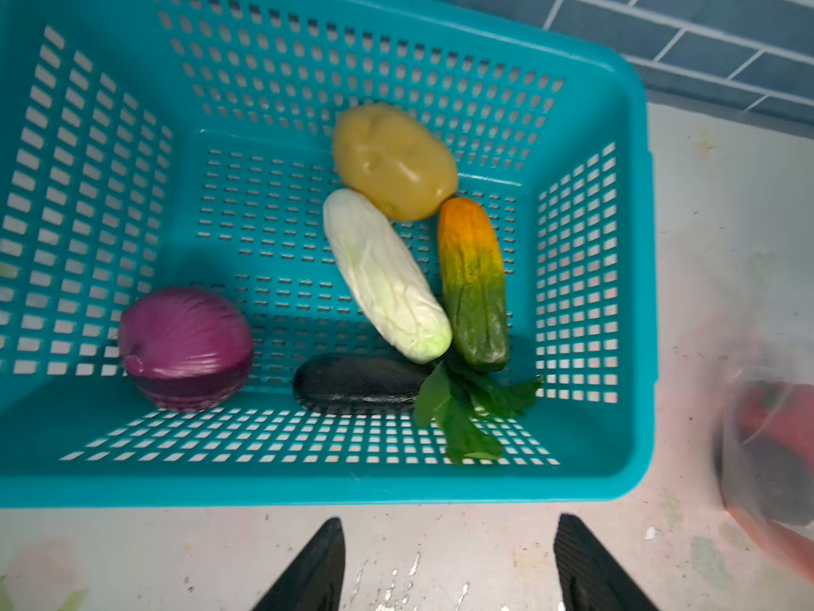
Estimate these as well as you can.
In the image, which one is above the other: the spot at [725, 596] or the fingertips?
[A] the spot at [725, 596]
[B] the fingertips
[B]

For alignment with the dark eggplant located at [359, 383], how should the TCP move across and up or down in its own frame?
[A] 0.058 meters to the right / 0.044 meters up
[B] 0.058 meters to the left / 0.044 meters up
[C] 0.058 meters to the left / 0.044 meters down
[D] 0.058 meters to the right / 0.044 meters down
[C]

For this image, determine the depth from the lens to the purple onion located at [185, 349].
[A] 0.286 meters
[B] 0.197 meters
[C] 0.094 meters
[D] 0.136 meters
[B]

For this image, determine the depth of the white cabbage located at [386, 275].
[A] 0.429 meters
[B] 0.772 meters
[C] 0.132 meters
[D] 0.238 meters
[D]

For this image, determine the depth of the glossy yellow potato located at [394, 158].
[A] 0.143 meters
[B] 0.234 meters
[B]

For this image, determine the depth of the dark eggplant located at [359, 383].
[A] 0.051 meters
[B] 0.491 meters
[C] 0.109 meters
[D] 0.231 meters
[D]

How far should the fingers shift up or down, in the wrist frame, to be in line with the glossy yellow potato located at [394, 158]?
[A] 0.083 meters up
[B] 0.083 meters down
[A]

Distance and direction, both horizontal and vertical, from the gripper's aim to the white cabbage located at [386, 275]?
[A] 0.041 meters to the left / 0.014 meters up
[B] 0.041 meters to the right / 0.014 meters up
[A]

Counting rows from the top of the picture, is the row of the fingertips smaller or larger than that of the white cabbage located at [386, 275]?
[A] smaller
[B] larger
[B]

